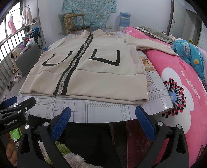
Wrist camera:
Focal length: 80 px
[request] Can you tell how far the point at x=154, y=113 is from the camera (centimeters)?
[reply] around 15.7 centimeters
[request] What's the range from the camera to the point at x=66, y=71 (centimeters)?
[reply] around 24.9 centimeters
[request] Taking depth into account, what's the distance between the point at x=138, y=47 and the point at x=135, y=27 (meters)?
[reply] around 0.592 meters
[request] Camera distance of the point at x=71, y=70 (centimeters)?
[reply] around 24.5 centimeters
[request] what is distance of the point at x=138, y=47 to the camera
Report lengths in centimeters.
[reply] around 33.7 centimeters
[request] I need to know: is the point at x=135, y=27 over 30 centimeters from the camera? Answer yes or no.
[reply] yes
